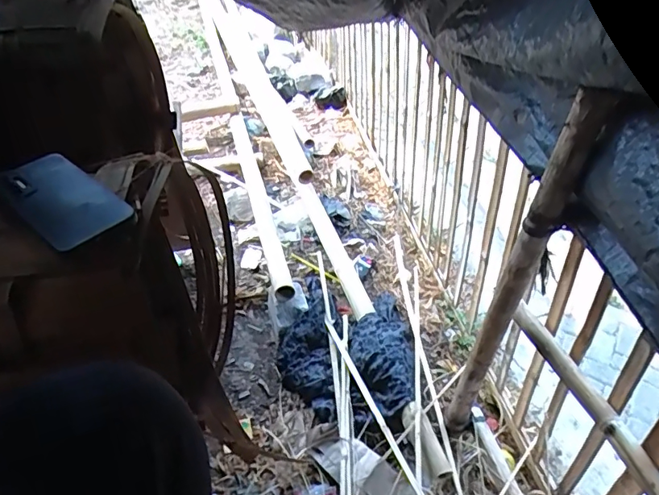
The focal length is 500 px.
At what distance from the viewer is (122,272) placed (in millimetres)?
470

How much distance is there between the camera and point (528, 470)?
128.3 cm

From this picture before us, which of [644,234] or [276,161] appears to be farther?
[276,161]

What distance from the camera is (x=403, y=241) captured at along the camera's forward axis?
80.91 inches

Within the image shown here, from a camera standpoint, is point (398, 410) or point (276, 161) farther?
point (276, 161)

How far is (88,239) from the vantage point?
45.7 centimetres

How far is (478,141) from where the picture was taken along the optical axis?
131.8cm

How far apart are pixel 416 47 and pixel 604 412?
136.0 cm

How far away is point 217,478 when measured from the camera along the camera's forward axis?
1249 millimetres

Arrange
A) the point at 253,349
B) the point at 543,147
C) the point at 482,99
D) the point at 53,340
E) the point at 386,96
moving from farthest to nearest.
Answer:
the point at 386,96, the point at 253,349, the point at 482,99, the point at 543,147, the point at 53,340

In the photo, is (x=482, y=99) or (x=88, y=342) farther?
(x=482, y=99)

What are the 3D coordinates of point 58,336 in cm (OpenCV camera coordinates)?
(-24.3, 8.0, 44.6)

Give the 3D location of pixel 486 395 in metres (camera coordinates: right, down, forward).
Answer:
(0.455, 0.429, 1.443)

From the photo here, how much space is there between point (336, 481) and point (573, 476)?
1.774 feet

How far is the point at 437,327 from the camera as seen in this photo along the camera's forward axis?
5.411 feet

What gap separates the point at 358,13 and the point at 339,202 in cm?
117.8

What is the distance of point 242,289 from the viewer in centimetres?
184.3

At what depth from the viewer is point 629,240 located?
2.056 feet

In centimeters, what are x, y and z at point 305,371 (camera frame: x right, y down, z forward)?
(-7.0, 36.4, 146.2)

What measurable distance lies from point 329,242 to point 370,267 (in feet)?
0.768

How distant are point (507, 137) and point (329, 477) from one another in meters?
0.913

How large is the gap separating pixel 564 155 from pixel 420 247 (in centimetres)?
125.0

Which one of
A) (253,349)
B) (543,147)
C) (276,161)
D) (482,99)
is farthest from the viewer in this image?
(276,161)
